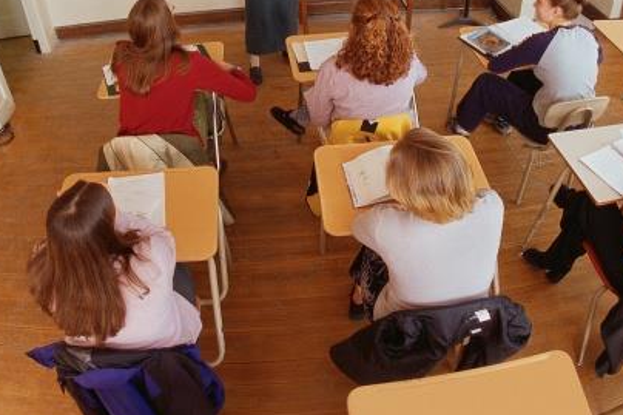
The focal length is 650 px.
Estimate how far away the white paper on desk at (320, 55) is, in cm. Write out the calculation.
Edge pixels: (303, 45), (342, 45)
True size ≈ 20.3 cm
Size in the image = 342 - 303 = 39 px
Depth = focal length · true size / size in the image = 650 · 20.3 / 39 = 338.3 cm
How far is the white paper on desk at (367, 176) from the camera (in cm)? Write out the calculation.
Edge pixels: (368, 149), (368, 206)
True size ≈ 21.0 cm
Size in the image = 206 - 149 = 57 px
Depth = focal length · true size / size in the image = 650 · 21.0 / 57 = 239.5 cm
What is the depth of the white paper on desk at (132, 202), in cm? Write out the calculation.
Edge pixels: (108, 188), (165, 188)
True size ≈ 21.0 cm
Size in the image = 165 - 108 = 57 px
Depth = focal length · true size / size in the image = 650 · 21.0 / 57 = 239.5 cm
